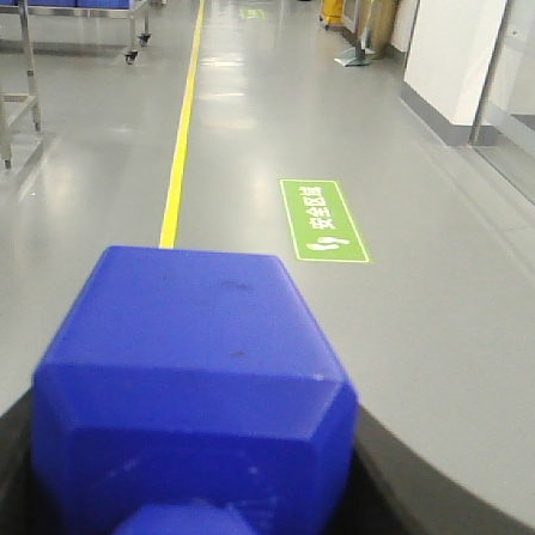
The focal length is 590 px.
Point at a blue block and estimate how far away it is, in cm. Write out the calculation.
Location: (192, 382)
Edge pixels: (35, 406), (356, 410)
Size in the image = √((356 - 35)² + (410 - 406)²) = 321 px
Real size ≈ 4.5 cm
Depth = focal length × real size / size in the image = 590 × 4.5 / 321 = 8.3 cm
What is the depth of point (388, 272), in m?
2.11
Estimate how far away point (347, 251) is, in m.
2.23
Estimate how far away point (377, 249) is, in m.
2.26
